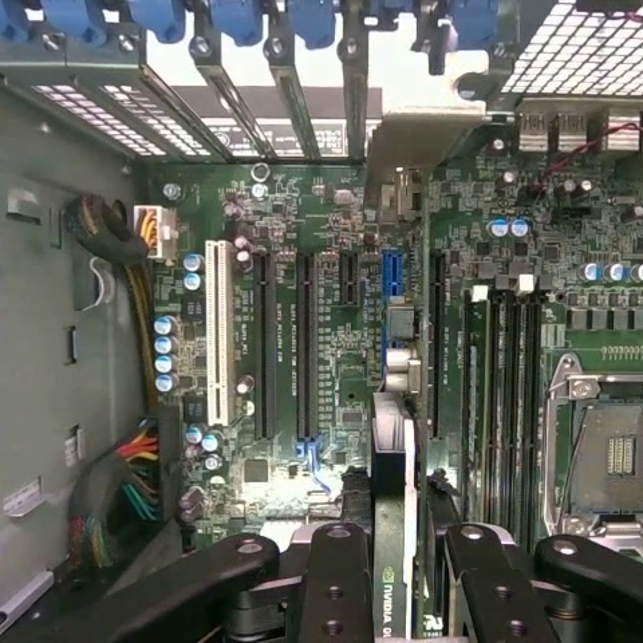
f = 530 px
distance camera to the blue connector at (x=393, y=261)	25 cm.
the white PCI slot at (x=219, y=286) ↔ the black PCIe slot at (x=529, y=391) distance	16 cm.
